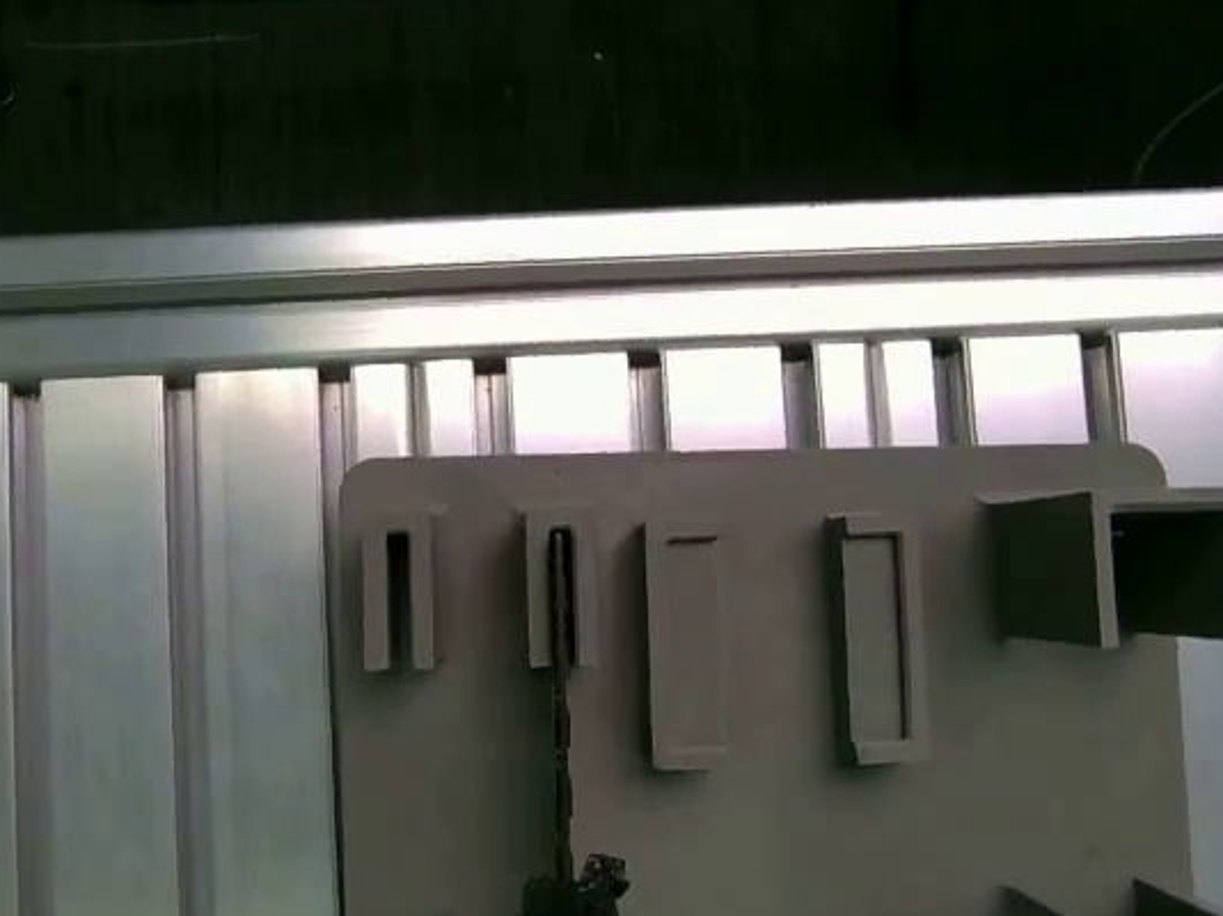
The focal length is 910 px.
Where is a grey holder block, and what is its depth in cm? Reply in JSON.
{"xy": [876, 605], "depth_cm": 21.4}
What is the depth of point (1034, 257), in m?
0.237
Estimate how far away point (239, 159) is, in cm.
103.9
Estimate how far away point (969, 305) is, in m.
0.235
